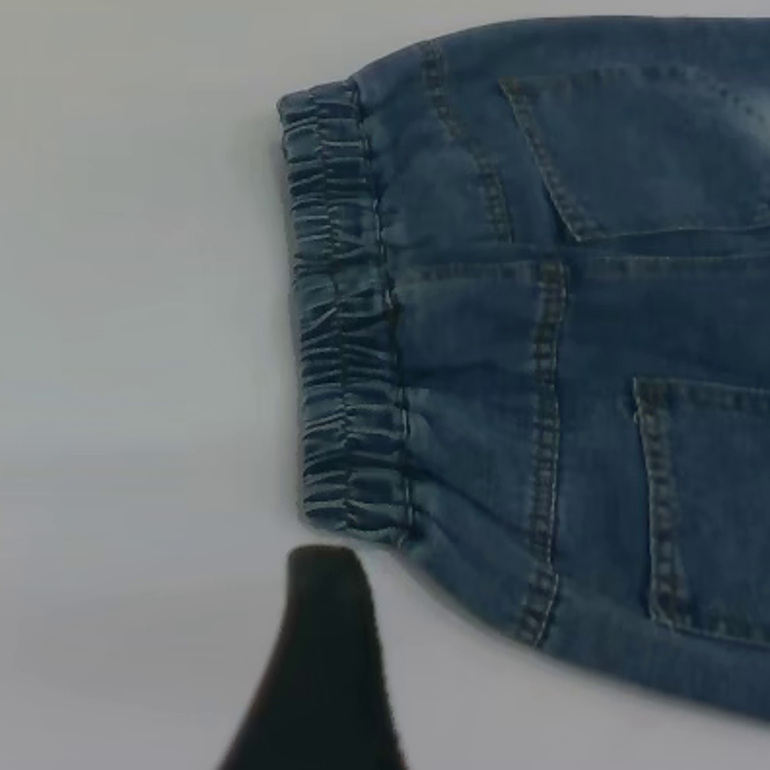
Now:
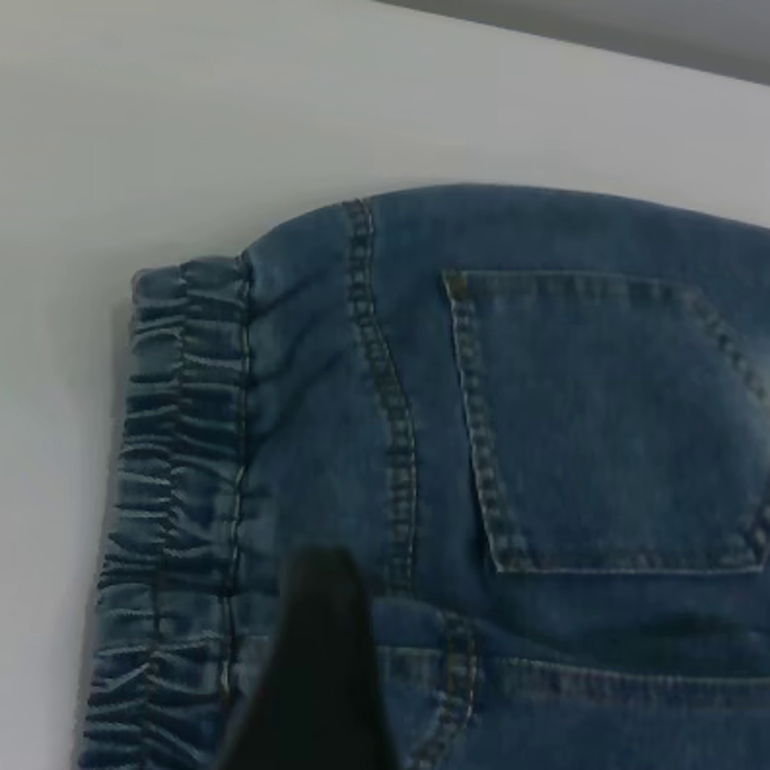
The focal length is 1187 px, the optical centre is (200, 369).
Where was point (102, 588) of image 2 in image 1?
[295, 282]
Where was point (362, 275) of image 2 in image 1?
[439, 90]
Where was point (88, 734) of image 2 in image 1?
[304, 358]
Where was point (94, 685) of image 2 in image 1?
[302, 329]
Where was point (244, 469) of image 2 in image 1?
[377, 201]
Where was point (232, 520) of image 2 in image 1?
[375, 229]
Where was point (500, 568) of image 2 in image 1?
[579, 239]
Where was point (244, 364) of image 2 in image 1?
[364, 144]
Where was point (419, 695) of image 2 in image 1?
[524, 286]
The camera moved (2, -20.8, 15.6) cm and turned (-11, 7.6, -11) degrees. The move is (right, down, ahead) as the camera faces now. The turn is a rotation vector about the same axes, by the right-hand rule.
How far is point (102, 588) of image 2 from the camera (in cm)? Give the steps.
In image 1: (295, 282)
Lens distortion: small
Corrected for the turn = (295, 282) rotated by (11, -7.6, 11) degrees = (176, 54)
Disparity in y = 54 − 588 = -534 px
Pixels from centre = 54 − 369 = -315 px
Depth = (focal length × move down − pixels from centre × move ahead) ÷ disparity = (1187 × (-20.8) − (-315) × 15.6) ÷ (-534) = (-24689.6 − (-4914)) ÷ (-534) = -19775.6 ÷ (-534) = 37.0 cm
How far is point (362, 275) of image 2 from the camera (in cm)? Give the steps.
In image 1: (439, 90)
Lens distortion: small
Corrected for the turn = (439, 90) rotated by (11, -7.6, 11) degrees = (362, -116)
Disparity in y = -116 − 275 = -391 px
Pixels from centre = -116 − 369 = -485 px
Depth = (focal length × move down − pixels from centre × move ahead) ÷ disparity = (1187 × (-20.8) − (-485) × 15.6) ÷ (-391) = (-24689.6 − (-7566)) ÷ (-391) = -17123.6 ÷ (-391) = 43.8 cm
